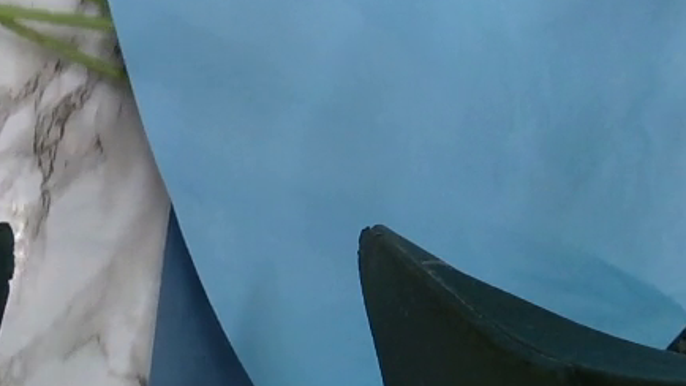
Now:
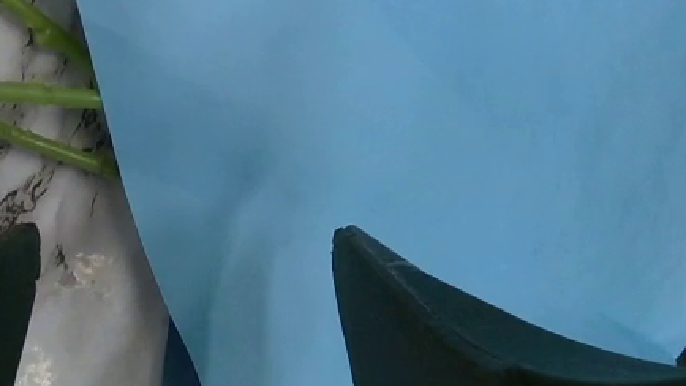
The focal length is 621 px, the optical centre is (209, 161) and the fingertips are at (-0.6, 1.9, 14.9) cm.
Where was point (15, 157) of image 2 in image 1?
[71, 72]
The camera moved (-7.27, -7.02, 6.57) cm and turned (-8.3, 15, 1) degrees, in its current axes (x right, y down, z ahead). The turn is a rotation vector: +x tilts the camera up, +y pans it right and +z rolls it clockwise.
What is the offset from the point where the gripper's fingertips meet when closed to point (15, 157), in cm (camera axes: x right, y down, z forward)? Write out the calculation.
Match in image 1: (71, 72)
Lens distortion: small
With the camera's turn undone = (71, 72) rotated by (8.3, -15, -1) degrees = (-126, -33)
Parallax in y = -33 - 157 = -190 px
Pixels from centre = -33 - 161 = -194 px
Depth = (focal length × move down - pixels from centre × move ahead) / parallax = (621 × (-7.02) - (-194) × 6.57) / (-190) = (-4359.42 - (-1274.58)) / (-190) = -3084.84 / (-190) = 16.2 cm
Right of the camera = (x - centre x) × depth / focal length = (15 - 209) × 16.2 / 621 = -5.1 cm
Down from the camera = (y - centre y) × depth / focal length = (157 - 161) × 16.2 / 621 = -0.1 cm
From the fingertips = (right, down, depth) - fingertips = (-5.1, -0.1, 16.2) - (-0.6, 1.9, 14.9) = (-4.5, -2.0, 1.3) cm
If I closed now, would that point be between the fingertips? no
